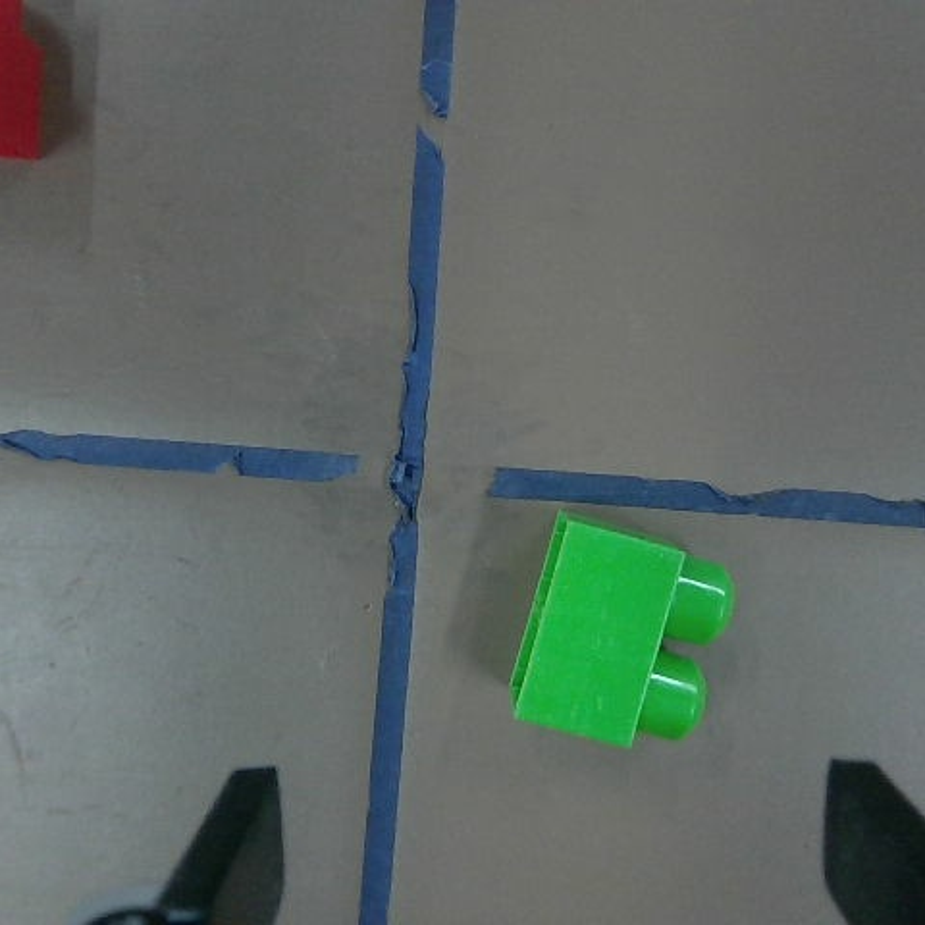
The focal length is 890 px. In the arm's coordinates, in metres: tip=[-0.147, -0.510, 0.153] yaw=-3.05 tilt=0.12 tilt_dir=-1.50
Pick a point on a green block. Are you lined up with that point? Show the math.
Green block: at (596, 675)
Where the gripper would land: (522, 665)
Gap right in the picture ~ 0.023 m
Gap up in the picture ~ -0.003 m
Picture right, in the arm's axes = (cos(yaw), sin(yaw)) = (cos(-3.05), sin(-3.05)) = (-0.996, -0.091)
Picture up, in the arm's axes = (-sin(yaw), cos(yaw)) = (0.091, -0.996)
Move = gap right * picture right + gap up * picture up = 0.023 * (-0.996, -0.091) + (-0.003) * (0.091, -0.996) = (-0.023, 0.001) m
New position = tip + move = (-0.147, -0.510) + (-0.023, 0.001) = (-0.170, -0.509) m
Distance to move = sqrt((-0.023)**2 + 0.001**2) = 0.023 m
Lined up (within 0.02 m)? 0.023 >= 0.02, so no
